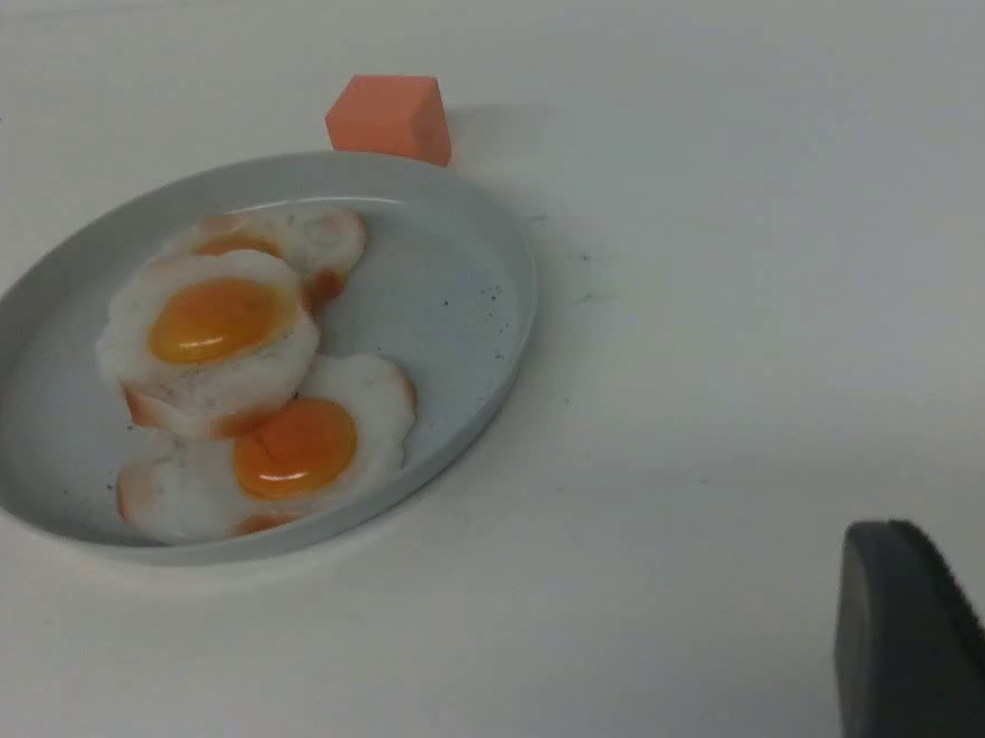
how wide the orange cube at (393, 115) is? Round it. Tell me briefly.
About 4 centimeters, judging by the image.
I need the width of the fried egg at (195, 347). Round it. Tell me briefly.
Approximately 7 centimeters.
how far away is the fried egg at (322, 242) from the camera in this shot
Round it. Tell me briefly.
About 37 centimeters from the camera.
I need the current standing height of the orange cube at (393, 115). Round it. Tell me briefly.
It's 4 centimeters tall.
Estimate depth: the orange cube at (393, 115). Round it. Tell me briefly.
Depth: 39 centimeters.
